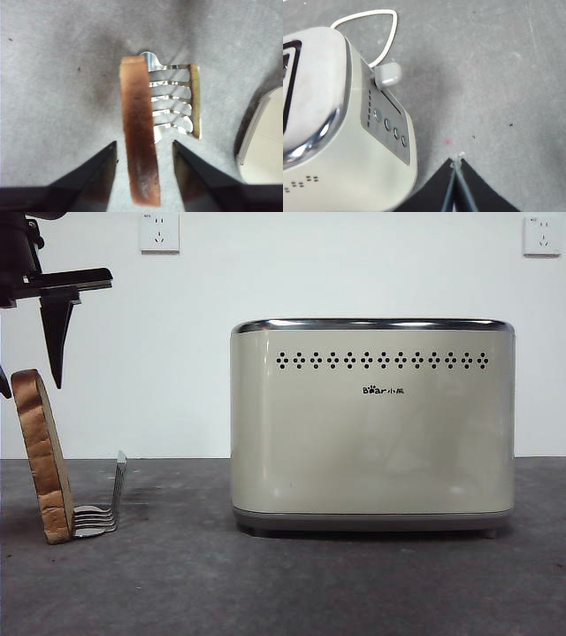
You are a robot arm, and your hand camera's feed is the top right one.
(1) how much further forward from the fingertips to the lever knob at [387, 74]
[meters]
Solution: 0.158 m.
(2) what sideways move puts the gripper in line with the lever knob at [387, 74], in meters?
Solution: Left 0.073 m.
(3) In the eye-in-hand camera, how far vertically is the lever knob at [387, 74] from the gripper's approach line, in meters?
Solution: Up 0.006 m.
